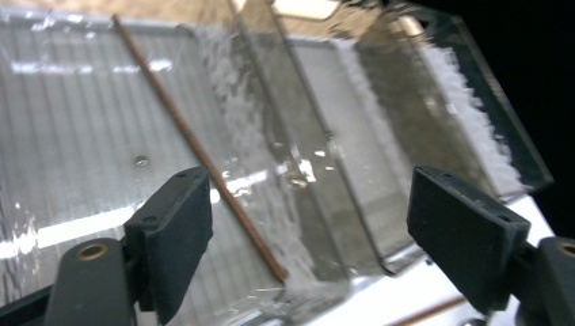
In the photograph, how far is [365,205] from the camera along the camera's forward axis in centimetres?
29.9

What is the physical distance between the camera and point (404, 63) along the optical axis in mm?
320

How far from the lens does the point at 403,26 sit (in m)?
0.34

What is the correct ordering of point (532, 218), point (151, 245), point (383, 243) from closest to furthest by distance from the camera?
point (151, 245)
point (383, 243)
point (532, 218)

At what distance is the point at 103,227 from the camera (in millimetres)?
184

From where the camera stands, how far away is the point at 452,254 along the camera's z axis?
81mm

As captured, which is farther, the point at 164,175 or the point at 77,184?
the point at 164,175

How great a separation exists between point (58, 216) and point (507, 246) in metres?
0.22

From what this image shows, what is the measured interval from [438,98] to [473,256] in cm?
28.4

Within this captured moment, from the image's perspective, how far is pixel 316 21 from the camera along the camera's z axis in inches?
13.25

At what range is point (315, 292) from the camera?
18.5 centimetres

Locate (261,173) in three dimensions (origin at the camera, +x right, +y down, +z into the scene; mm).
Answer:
(-20, 7, 223)

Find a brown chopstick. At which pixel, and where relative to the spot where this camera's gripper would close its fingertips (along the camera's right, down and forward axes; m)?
(195, 146), offset (-0.081, -0.021, 0.116)

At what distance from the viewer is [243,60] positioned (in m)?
0.21

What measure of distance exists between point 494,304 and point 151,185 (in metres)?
0.20

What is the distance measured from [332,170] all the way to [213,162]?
9.6cm

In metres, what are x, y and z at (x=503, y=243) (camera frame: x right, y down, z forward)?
(0.049, 0.018, 0.065)

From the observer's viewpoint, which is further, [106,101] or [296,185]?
[106,101]
